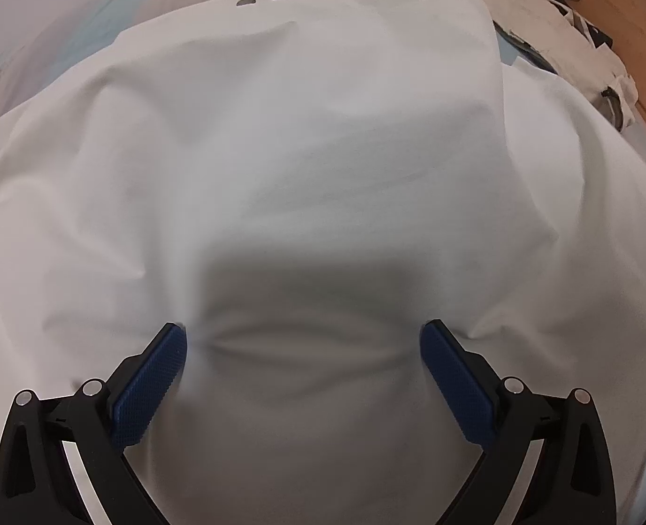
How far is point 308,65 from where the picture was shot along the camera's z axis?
0.428 ft

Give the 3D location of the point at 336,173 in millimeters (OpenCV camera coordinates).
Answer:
(6, -38, 122)

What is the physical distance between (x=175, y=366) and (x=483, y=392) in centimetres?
10.8

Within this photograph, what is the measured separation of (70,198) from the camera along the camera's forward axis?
0.112 meters

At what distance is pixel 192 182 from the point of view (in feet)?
0.393

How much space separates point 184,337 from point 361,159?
0.108 m

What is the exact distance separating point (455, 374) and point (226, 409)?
0.089 metres

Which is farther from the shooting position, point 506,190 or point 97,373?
point 506,190

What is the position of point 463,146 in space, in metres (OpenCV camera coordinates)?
(0.074, -0.059, 0.130)

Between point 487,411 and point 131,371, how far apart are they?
10.5 cm

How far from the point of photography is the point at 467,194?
0.127 metres

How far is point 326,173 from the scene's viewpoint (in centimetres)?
12.2

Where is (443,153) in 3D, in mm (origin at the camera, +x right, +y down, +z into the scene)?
(61, -53, 128)

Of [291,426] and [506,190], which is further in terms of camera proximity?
[506,190]

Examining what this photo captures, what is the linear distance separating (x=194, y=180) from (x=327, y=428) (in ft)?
0.406

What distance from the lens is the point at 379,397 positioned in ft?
0.364

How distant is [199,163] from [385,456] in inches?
6.23

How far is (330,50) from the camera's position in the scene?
133mm

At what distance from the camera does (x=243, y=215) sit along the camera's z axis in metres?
0.117

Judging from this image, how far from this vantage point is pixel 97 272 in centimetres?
10.9

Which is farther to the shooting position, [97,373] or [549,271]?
[549,271]
